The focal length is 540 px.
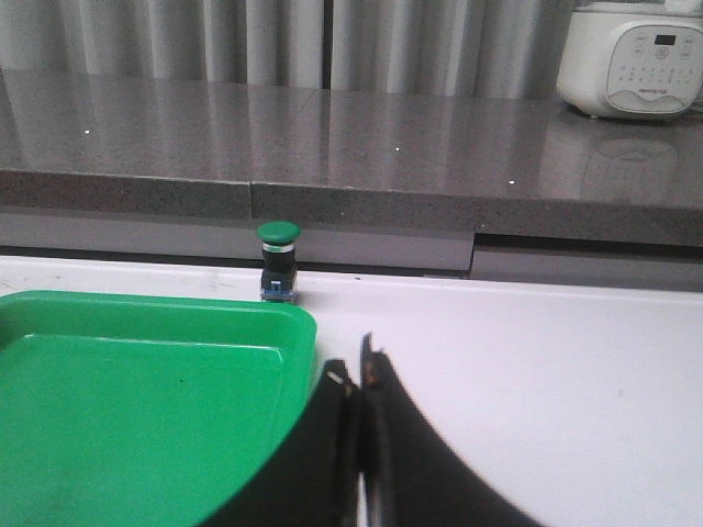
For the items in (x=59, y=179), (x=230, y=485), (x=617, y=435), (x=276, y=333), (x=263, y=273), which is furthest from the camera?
(x=59, y=179)

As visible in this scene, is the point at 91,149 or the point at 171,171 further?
the point at 91,149

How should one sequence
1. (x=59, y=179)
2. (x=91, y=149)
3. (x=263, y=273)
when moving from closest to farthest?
(x=263, y=273), (x=59, y=179), (x=91, y=149)

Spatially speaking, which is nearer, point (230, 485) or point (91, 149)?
point (230, 485)

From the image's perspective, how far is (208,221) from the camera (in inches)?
21.74

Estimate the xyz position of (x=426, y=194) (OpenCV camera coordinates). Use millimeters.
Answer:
(76, -54, 521)

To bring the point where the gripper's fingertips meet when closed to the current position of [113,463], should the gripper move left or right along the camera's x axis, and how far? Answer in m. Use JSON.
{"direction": "left", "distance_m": 0.141}

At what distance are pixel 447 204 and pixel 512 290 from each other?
4.41 inches

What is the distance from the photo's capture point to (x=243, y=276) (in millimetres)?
547

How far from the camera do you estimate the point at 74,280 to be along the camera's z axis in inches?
20.66

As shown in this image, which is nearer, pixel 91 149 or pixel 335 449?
pixel 335 449

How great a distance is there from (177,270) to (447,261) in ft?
0.914

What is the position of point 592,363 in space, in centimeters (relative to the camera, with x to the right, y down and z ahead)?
(19.7, 9.1, 44.0)

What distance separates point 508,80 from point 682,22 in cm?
34.4

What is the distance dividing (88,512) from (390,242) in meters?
0.357

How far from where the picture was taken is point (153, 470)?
0.318 meters

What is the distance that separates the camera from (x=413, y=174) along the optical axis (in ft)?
1.898

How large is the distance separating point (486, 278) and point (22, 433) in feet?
1.397

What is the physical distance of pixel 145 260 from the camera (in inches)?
22.67

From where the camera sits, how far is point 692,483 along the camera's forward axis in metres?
0.332

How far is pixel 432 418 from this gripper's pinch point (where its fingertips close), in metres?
0.275

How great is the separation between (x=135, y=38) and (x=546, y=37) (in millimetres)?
792

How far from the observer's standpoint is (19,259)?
56.0cm

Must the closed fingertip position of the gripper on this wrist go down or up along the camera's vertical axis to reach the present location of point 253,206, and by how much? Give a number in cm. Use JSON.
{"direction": "up", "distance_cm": 7.5}

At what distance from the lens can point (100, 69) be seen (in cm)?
106.5

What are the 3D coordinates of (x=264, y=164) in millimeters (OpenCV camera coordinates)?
(-91, -94, 585)

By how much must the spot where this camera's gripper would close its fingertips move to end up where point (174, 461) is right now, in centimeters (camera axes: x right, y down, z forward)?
(-10.7, 9.4, 20.8)
